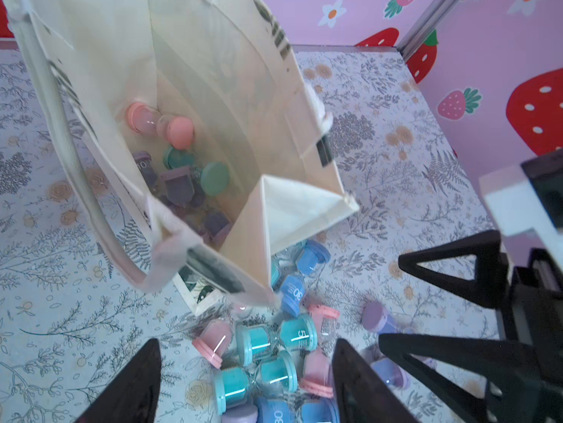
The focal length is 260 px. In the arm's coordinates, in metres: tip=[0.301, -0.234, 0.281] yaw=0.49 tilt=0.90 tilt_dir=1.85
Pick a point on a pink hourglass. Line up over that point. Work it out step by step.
Pink hourglass: pixel (148, 120)
Going straight down, the gripper lands at: (199, 329)
Offset right in the image ≈ -0.096 m
Offset up in the image ≈ 0.266 m
Image right, in the arm's axes = (cos(yaw), sin(yaw)) = (cos(0.49), sin(0.49)) = (0.882, 0.471)
Image up, in the arm's axes = (-sin(yaw), cos(yaw)) = (-0.471, 0.882)
Move = offset right × image right + offset up × image up = -0.096 × (0.882, 0.471) + 0.266 × (-0.471, 0.882) = (-0.210, 0.189) m
Goal = tip + move = (0.301, -0.234) + (-0.210, 0.189) = (0.091, -0.045) m
Distance to move = √((-0.210)² + 0.189²) = 0.283 m
Lined up before the move (within 0.02 m)? 0.283 ≥ 0.02, so no
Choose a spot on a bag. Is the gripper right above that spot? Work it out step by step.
Bag: pixel (210, 65)
Going straight down, the gripper lands at: (199, 329)
Offset right in the image ≈ -0.019 m (measured in the arm's xy plane; from this camera angle, the point appears right of the landing spot)
Offset up in the image ≈ 0.230 m
Image right, in the arm's axes = (cos(yaw), sin(yaw)) = (cos(0.49), sin(0.49)) = (0.882, 0.471)
Image up, in the arm's axes = (-sin(yaw), cos(yaw)) = (-0.471, 0.882)
Move = offset right × image right + offset up × image up = -0.019 × (0.882, 0.471) + 0.230 × (-0.471, 0.882) = (-0.125, 0.194) m
Goal = tip + move = (0.301, -0.234) + (-0.125, 0.194) = (0.176, -0.040) m
Distance to move = √((-0.125)² + 0.194²) = 0.231 m
Lined up (within 0.02 m)? 0.231 ≥ 0.02, so no
